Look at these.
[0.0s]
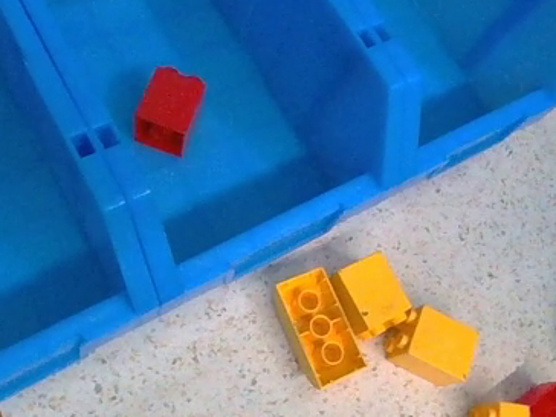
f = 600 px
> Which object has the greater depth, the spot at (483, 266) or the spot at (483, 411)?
the spot at (483, 266)
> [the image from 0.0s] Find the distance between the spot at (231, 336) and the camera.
roughly 348 mm
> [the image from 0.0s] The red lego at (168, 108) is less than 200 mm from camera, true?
no
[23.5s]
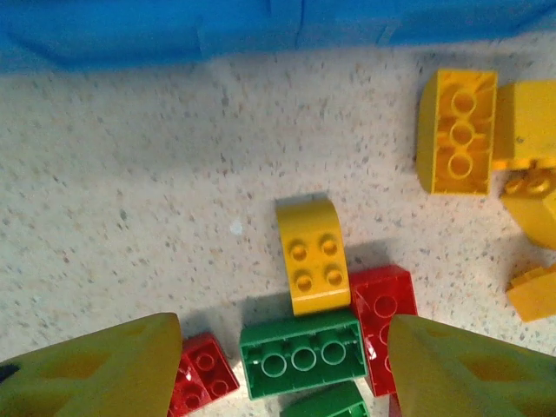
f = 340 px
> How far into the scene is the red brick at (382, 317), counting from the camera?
roughly 178 mm
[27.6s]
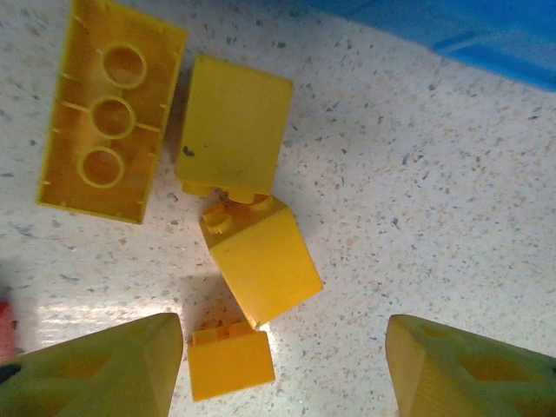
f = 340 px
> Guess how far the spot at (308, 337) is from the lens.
roughly 175 mm
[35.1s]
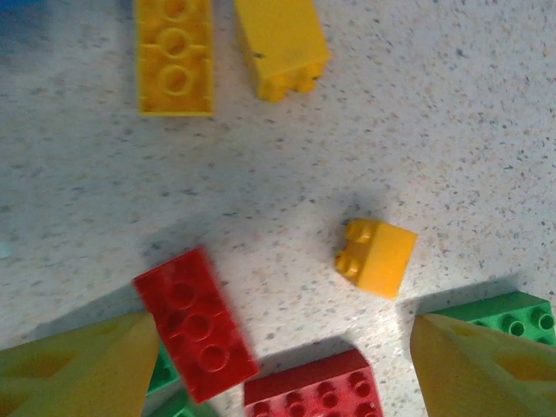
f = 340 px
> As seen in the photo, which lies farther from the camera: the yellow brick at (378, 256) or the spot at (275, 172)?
the spot at (275, 172)
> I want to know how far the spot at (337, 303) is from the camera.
roughly 178 mm
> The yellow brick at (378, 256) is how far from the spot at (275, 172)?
roughly 65 mm
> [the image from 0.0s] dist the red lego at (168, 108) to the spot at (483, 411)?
roughly 256 mm
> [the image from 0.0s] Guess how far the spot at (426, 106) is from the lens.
roughly 438 mm
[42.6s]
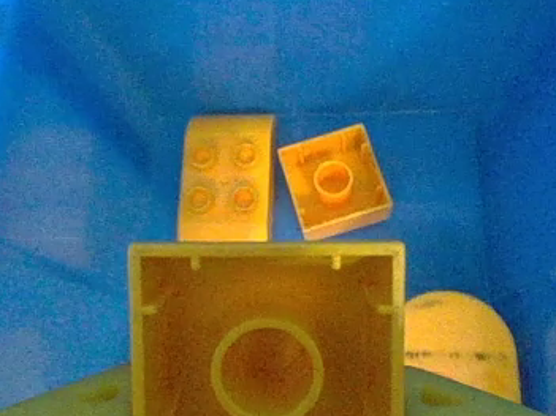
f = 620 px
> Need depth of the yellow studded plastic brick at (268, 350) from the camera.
roughly 92 mm
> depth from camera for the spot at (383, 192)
roughly 213 mm
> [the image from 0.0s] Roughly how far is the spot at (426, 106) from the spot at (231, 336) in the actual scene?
roughly 223 mm
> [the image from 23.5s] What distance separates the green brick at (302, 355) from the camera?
roughly 182 mm
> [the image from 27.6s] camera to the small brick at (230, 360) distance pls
roughly 131 mm
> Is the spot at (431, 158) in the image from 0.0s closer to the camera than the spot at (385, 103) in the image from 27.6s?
no
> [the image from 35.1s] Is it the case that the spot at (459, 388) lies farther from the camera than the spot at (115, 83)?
no
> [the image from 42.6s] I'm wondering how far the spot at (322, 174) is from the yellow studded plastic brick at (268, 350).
roughly 134 mm
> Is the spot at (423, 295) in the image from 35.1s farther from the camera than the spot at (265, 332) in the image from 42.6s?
yes
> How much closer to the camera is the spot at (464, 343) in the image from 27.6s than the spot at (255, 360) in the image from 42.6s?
21 mm
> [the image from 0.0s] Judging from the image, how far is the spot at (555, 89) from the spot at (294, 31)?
roughly 182 mm
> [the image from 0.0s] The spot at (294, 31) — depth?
roughly 348 mm
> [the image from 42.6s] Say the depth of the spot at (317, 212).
roughly 221 mm
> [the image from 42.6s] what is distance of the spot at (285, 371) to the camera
roughly 91 mm
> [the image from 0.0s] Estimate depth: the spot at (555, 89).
roughly 391 mm
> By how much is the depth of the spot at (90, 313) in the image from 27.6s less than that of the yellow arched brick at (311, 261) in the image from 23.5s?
40 mm
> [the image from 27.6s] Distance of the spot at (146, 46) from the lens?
roughly 103 mm
